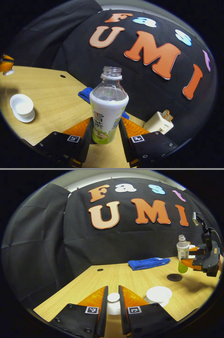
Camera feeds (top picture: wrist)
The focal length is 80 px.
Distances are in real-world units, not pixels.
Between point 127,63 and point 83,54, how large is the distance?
376 mm

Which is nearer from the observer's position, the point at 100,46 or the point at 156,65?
the point at 156,65

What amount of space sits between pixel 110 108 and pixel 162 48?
540mm

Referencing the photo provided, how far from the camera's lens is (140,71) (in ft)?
1.42

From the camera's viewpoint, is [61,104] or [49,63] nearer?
[61,104]

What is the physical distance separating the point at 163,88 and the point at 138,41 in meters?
0.39

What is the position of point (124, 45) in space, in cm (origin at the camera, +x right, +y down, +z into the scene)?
(9.6, -30.3, 45.2)

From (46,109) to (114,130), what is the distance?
0.841 ft

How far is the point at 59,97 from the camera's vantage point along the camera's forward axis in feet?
0.96

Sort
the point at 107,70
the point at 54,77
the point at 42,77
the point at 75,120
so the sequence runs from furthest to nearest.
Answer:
the point at 54,77, the point at 42,77, the point at 75,120, the point at 107,70

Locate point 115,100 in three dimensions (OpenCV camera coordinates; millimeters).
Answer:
(5, 22, 88)

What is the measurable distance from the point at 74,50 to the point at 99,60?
1.091ft

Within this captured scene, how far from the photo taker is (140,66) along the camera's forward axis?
0.43 m

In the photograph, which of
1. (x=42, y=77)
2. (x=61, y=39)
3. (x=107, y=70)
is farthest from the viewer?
(x=61, y=39)

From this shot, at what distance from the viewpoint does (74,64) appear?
0.59 metres

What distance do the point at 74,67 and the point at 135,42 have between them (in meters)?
0.55

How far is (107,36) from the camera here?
49.0cm

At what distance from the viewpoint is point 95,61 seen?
1.744 ft

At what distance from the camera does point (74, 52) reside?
58.7 centimetres

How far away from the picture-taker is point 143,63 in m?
0.42

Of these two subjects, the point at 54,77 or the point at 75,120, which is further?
the point at 54,77

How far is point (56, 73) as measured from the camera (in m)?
0.51

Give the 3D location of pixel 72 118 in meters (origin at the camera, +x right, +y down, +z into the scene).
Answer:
(-0.148, 0.150, 0.223)
